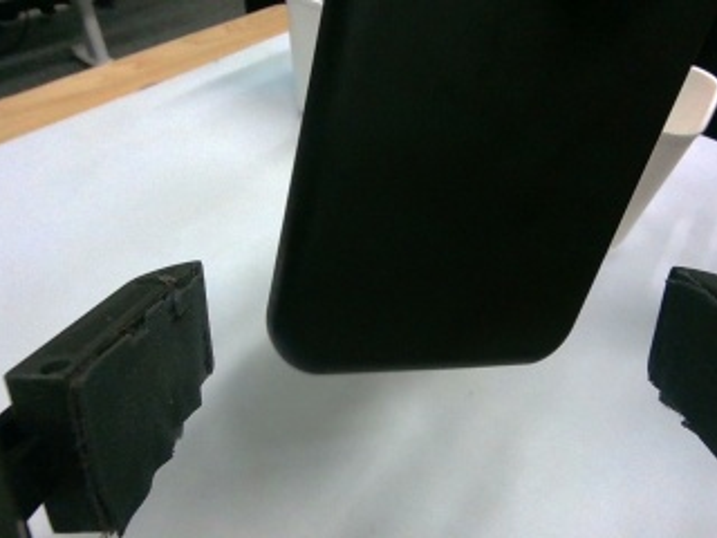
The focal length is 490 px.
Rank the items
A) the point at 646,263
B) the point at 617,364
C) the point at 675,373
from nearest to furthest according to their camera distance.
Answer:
1. the point at 675,373
2. the point at 617,364
3. the point at 646,263

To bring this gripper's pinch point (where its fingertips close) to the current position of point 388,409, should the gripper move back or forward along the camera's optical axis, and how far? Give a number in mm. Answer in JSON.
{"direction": "forward", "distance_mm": 116}

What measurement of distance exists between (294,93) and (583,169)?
0.377 m

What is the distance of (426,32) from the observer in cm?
6.5

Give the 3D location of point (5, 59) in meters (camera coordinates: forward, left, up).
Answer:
(1.672, 1.167, 0.696)

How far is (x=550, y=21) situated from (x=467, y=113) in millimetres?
17

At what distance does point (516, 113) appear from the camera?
0.242 feet

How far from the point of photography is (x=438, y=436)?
0.221m

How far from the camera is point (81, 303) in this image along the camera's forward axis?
260 mm

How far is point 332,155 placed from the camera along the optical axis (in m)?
0.069

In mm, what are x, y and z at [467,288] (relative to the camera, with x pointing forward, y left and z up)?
(87, -20, -3)

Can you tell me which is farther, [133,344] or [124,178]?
[124,178]

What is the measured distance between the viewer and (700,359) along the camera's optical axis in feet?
0.289

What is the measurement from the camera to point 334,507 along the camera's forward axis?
0.198m

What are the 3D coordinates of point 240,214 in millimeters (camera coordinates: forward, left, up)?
(314, 74, 35)

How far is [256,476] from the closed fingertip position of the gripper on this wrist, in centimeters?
13.5

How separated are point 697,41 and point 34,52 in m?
2.127

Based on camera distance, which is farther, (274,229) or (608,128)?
(274,229)

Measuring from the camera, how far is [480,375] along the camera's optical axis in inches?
9.59

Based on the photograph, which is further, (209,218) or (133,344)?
(209,218)

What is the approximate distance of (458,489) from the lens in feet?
0.672

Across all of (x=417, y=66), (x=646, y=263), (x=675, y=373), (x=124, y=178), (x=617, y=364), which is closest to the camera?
(x=417, y=66)

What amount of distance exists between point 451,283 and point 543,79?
0.118ft

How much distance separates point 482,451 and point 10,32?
2.238 meters

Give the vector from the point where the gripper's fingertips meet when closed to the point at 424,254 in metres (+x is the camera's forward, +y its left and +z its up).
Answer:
(-0.032, 0.005, 0.010)

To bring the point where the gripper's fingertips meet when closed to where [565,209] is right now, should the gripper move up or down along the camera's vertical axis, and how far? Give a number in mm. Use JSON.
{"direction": "up", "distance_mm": 18}

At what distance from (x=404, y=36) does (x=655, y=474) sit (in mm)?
233
